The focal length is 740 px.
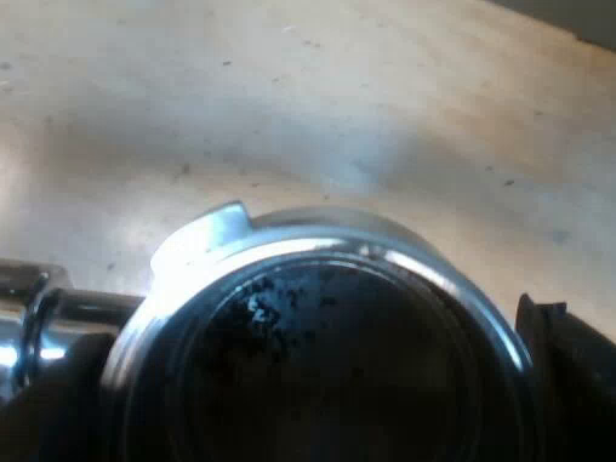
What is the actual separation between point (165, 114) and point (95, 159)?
3.2 cm

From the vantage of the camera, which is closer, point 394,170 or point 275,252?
point 275,252

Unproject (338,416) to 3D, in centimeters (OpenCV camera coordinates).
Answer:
(0.5, 2.9, 11.8)

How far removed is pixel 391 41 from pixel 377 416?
0.533ft

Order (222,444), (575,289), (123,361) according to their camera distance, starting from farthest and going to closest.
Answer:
(575,289), (222,444), (123,361)

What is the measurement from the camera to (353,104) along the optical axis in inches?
10.00

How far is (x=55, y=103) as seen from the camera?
27.3cm

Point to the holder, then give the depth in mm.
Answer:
(325, 273), 114 mm

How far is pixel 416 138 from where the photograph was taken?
0.25m

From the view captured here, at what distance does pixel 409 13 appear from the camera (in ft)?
0.81

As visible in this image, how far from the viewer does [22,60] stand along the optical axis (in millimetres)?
274

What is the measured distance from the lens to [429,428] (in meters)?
0.12

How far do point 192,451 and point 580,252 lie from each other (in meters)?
0.17

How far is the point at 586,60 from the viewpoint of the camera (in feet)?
0.79

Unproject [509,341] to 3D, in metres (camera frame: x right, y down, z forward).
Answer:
(0.027, 0.015, 0.100)

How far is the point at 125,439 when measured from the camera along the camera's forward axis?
96 mm

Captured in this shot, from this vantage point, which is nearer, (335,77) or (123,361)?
(123,361)

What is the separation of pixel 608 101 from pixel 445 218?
64 millimetres
